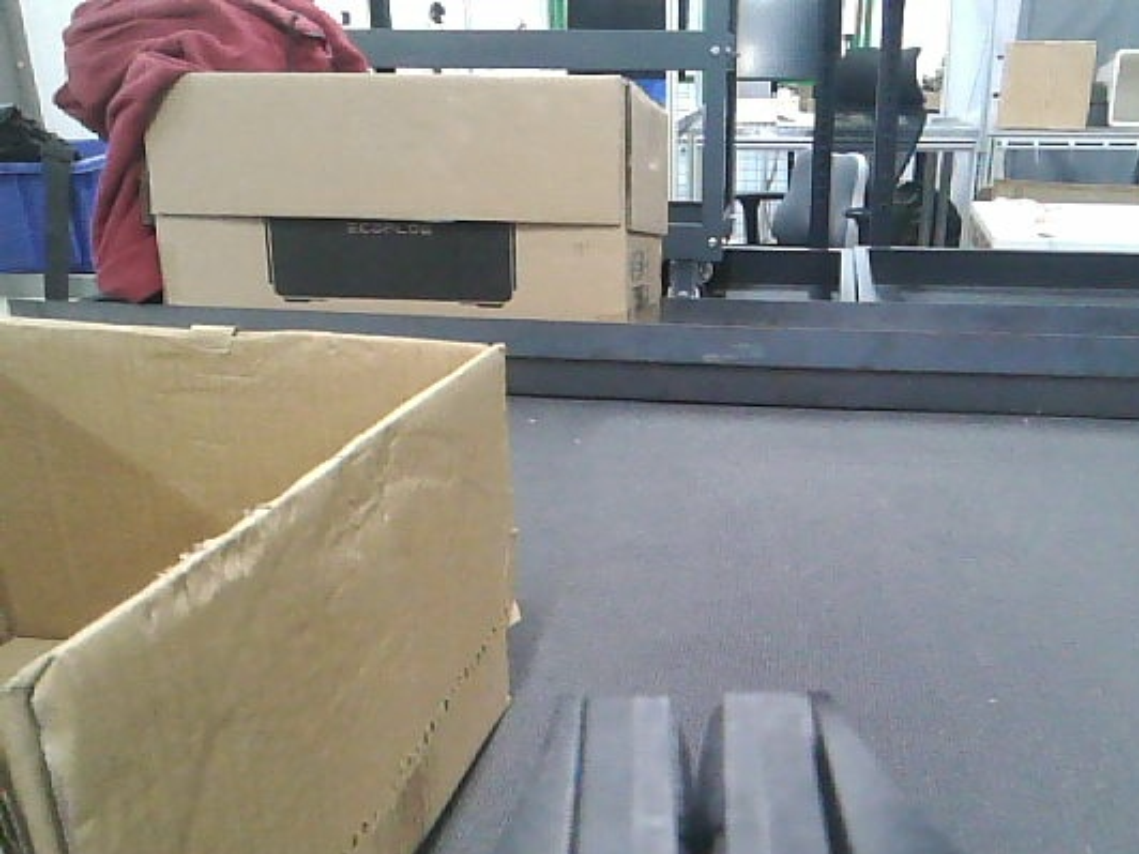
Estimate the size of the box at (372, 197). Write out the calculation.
Physical size ≈ 48.3 cm
Edge pixels: (153, 197), (666, 197)
Size in the image = 666 − 153 = 513 px
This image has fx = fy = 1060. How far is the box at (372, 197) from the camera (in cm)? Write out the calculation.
Distance from the camera = focal length × physical size / size in the image = 1060 × 48.3 / 513 = 99.8 cm
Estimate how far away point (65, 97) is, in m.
1.031
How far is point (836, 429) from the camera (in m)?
0.916
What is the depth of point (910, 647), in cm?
59.7
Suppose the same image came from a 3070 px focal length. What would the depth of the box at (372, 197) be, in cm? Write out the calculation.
Distance from the camera = focal length × physical size / size in the image = 3070 × 48.3 / 513 = 289.0 cm
